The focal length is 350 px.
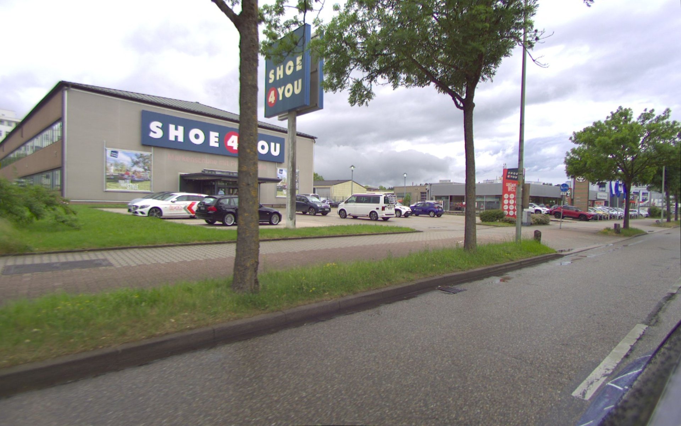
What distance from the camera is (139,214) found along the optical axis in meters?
18.3

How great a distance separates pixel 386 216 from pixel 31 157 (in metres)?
43.7

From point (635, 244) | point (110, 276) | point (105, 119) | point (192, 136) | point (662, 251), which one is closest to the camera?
point (110, 276)

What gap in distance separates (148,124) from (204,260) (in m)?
32.2

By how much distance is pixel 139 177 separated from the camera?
34769 mm

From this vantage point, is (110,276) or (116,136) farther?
(116,136)

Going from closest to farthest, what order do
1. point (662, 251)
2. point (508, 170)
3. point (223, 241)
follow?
point (223, 241), point (662, 251), point (508, 170)

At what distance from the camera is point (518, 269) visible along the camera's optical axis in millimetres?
9289

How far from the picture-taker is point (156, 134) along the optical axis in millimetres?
35630

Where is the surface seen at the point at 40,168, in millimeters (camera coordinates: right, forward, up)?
(-31700, 37806, 4197)

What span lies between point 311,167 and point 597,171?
35.7m

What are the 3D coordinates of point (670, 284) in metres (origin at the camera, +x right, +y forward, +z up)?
(7.01, 7.36, -1.53)

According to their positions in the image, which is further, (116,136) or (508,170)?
(116,136)

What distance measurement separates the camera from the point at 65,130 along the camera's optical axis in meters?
30.4

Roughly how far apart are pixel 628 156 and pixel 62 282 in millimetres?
31913

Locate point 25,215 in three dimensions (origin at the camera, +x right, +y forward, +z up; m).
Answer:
(-12.72, 14.40, -0.26)

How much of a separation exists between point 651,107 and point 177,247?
29008mm

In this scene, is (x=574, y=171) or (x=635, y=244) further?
(x=574, y=171)

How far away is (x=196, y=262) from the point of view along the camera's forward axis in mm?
7970

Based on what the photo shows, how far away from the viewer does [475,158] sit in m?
9.89

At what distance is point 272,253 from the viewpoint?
9547mm

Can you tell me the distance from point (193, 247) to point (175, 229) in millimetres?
2603

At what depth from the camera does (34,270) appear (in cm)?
659
